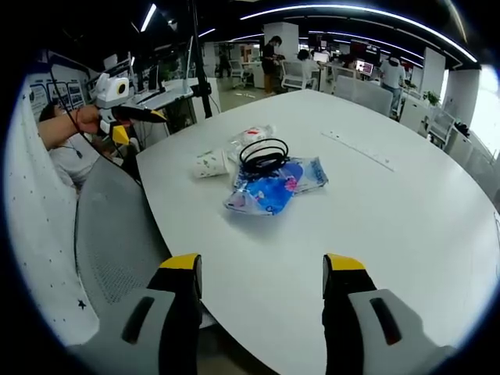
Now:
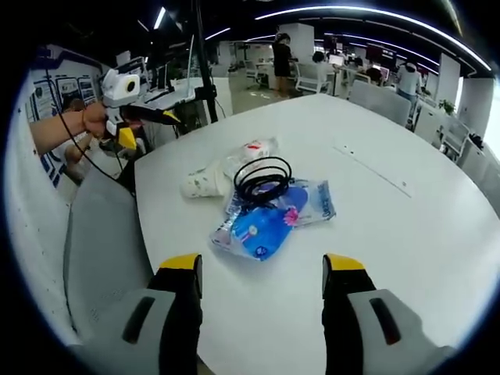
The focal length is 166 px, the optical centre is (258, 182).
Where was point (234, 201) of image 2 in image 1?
[240, 176]
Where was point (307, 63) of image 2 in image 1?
[292, 61]
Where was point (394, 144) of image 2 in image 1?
[376, 130]
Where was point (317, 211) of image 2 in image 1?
[312, 180]
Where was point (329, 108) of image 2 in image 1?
[317, 101]
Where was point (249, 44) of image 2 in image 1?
[234, 44]
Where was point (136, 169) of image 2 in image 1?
[138, 160]
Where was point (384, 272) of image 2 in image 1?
[378, 229]
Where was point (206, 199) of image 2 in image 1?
[213, 178]
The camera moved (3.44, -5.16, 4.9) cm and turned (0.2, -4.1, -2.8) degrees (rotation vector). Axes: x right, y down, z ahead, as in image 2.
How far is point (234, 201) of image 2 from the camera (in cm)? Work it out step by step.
Same point in image 1: (240, 176)
Lens distortion: small
Without the rotation = (240, 176) rotated by (-0.2, 4.1, 2.8) degrees = (252, 176)
Disparity in y = 176 - 201 = -25 px
Pixels from centre = 176 - 182 = -6 px
Depth = (focal length * move down - pixels from centre * move ahead) / disparity = (166 * (-5.16) - (-6) * 4.9) / (-25) = (-856.56 - (-29.4)) / (-25) = -827.16 / (-25) = 33.1 cm
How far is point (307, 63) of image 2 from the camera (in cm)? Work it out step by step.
Same point in image 1: (292, 61)
Lens distortion: too large to triangulate
Estimated depth ~ 218.2 cm
